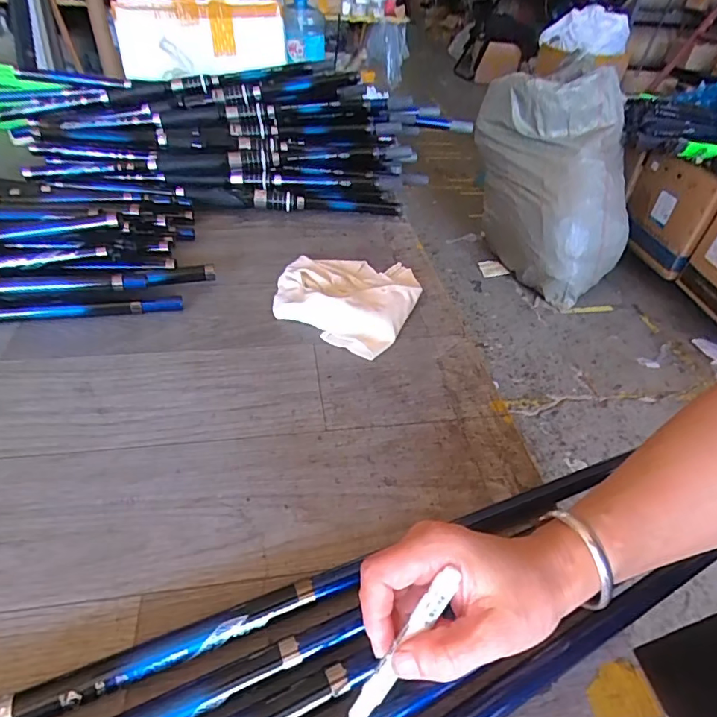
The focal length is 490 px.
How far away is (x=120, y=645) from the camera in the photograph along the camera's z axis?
0.30 metres

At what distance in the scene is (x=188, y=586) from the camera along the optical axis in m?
0.33

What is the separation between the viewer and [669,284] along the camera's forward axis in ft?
6.83

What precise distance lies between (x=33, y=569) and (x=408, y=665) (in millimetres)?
262

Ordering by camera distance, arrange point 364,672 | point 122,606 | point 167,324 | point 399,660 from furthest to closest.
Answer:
point 167,324 → point 122,606 → point 364,672 → point 399,660

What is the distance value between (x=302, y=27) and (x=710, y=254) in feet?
5.26

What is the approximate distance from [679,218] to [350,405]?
205.4 centimetres

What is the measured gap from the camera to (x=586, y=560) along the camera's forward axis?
0.914 ft

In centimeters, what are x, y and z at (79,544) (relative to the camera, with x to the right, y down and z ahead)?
(-19.9, 13.3, 34.9)

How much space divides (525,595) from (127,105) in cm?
83.4

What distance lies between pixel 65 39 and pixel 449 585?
2.64 m

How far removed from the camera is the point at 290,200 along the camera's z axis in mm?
745

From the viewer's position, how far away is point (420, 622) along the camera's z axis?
253 millimetres

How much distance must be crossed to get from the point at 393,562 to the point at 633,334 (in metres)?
1.96

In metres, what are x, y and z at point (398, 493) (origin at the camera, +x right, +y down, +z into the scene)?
(0.033, 0.110, 0.400)

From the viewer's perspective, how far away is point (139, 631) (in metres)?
0.31

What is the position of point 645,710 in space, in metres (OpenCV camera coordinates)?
(0.173, 0.212, 0.294)

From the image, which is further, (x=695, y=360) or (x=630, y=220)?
(x=630, y=220)

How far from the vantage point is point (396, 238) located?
2.399 ft

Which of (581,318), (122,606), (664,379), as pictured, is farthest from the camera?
(581,318)

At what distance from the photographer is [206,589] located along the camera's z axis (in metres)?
0.33

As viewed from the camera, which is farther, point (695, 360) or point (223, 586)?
point (695, 360)
